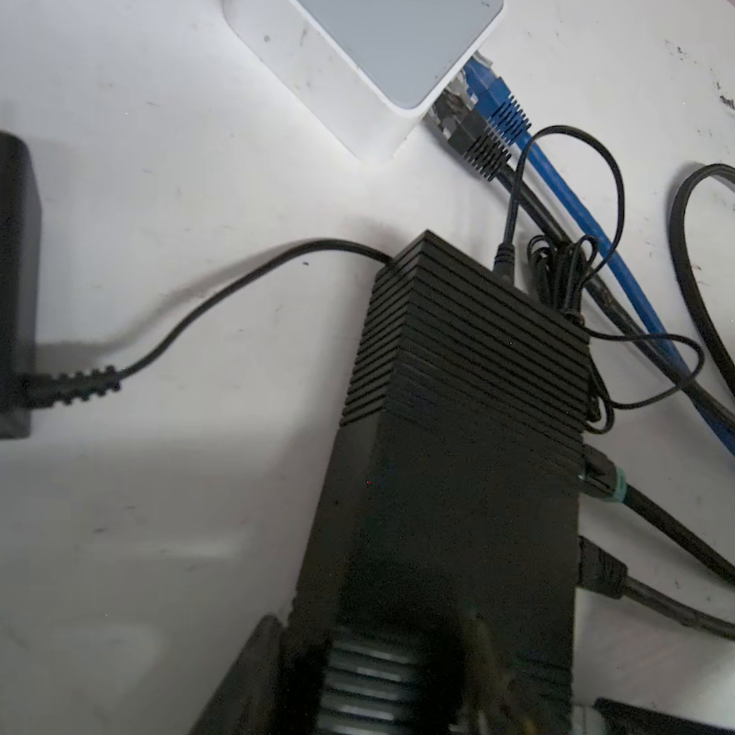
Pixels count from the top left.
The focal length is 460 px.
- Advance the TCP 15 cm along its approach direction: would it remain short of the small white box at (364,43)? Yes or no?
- no
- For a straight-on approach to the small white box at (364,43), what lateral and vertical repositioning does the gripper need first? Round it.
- 0 cm left, 11 cm up
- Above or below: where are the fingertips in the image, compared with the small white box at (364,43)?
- below
